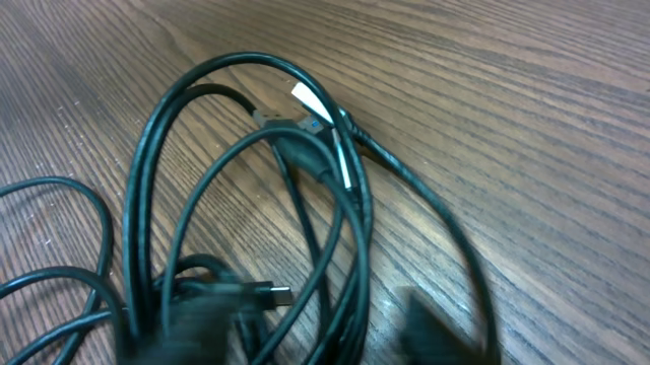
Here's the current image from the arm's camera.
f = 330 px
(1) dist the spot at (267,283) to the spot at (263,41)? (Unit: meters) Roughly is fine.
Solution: Just about 0.16 meters.
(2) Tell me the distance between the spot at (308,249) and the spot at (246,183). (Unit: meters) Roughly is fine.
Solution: Around 0.05 meters.
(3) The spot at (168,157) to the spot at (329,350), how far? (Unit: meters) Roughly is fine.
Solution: That's roughly 0.13 meters.
